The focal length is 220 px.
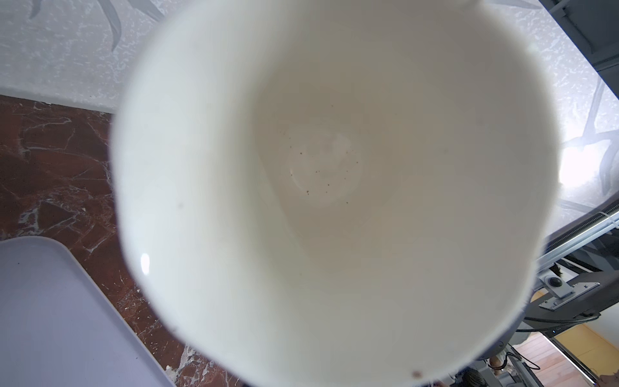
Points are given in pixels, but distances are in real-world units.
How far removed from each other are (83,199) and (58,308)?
17.9 centimetres

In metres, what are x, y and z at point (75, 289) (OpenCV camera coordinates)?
(-0.315, 0.122, 0.293)

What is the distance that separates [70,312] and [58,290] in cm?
3.2

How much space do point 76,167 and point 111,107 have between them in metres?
0.257

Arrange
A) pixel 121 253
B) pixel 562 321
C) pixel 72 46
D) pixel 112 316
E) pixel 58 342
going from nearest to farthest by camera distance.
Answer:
pixel 58 342
pixel 112 316
pixel 121 253
pixel 72 46
pixel 562 321

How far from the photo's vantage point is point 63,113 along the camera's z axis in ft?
1.452

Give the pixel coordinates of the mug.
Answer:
(334, 187)

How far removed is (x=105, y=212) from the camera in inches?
15.30

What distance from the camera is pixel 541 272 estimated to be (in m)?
0.586

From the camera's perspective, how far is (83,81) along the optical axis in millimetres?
490

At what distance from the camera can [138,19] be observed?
48.0 cm

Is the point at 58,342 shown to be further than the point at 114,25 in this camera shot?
No

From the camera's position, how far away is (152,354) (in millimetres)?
316

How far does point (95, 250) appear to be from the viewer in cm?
34.1

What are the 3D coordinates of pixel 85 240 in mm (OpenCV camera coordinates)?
(-349, 70, 340)

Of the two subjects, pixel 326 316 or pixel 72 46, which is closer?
pixel 326 316

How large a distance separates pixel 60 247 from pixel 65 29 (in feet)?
1.276

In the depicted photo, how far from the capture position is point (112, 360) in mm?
278
